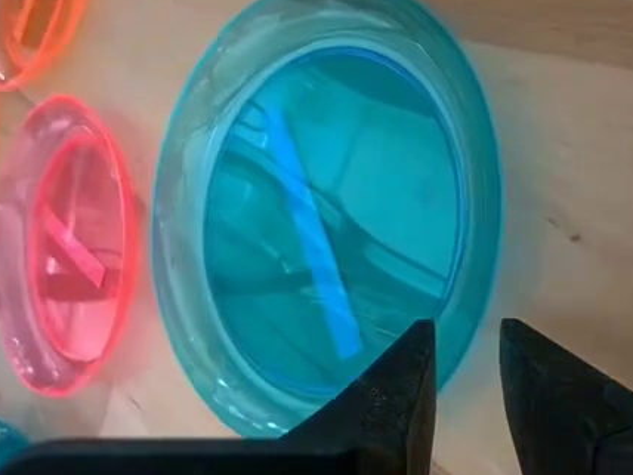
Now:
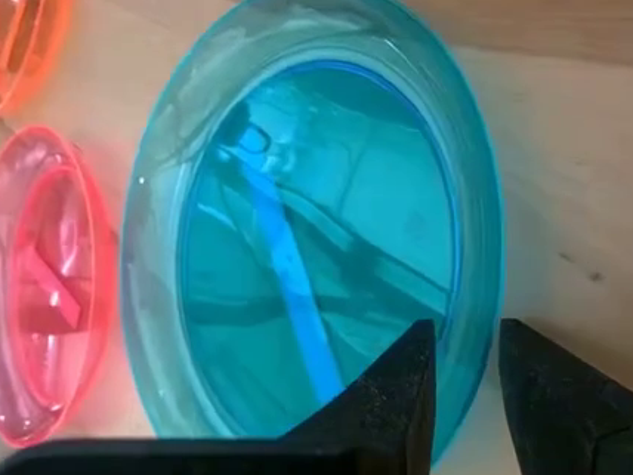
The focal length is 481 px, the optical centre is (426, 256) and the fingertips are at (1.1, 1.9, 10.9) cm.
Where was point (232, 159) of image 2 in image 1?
[258, 131]
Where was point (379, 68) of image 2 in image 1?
[397, 58]
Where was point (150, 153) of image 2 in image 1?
[183, 121]
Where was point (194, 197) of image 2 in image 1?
[221, 165]
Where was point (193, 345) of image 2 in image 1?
[218, 301]
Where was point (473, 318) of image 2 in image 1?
[472, 273]
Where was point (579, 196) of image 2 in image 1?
[566, 172]
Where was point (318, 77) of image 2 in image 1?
[340, 62]
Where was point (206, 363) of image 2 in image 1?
[232, 319]
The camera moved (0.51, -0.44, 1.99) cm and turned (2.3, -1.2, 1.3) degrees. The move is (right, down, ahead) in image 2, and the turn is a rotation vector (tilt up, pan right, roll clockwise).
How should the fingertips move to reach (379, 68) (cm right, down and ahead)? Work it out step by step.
Match in image 1: (397, 58)
Lens distortion: small
Corrected for the turn = (397, 58) rotated by (-2.3, 1.2, -1.3) degrees = (403, 81)
Disparity in x = 403 - 379 = 24 px
Pixels from centre = 403 - 426 = -23 px
Depth = (focal length * move right - pixels from centre * move ahead) / disparity = (481 * 0.51 - (-23) * 1.99) / 24 = (245.31 - (-45.77)) / 24 = 291.08 / 24 = 12.1 cm
Right of the camera = (x - centre x) * depth / focal length = (379 - 426) * 12.1 / 481 = -1.2 cm
Down from the camera = (y - centre y) * depth / focal length = (68 - 256) * 12.1 / 481 = -4.7 cm
From the fingertips = (right, down, depth) - fingertips = (-1.2, -4.7, 12.1) - (1.1, 1.9, 10.9) = (-2.3, -6.6, 1.2) cm
Would closing now pinch that exact spot? no
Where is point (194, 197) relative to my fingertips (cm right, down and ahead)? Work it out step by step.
Match in image 1: (221, 165)
Lens distortion: small
Corrected for the turn = (221, 165) rotated by (-2.3, 1.2, -1.3) degrees = (232, 190)
Disparity in x = 232 - 194 = 38 px
Pixels from centre = 232 - 426 = -194 px
Depth = (focal length * move right - pixels from centre * move ahead) / disparity = (481 * 0.51 - (-194) * 1.99) / 38 = (245.31 - (-386.06)) / 38 = 631.37 / 38 = 16.6 cm
Right of the camera = (x - centre x) * depth / focal length = (194 - 426) * 16.6 / 481 = -8.0 cm
Down from the camera = (y - centre y) * depth / focal length = (197 - 256) * 16.6 / 481 = -2.0 cm
From the fingertips = (right, down, depth) - fingertips = (-8.0, -2.0, 16.6) - (1.1, 1.9, 10.9) = (-9.1, -3.9, 5.7) cm
Would closing now pinch that exact spot? no
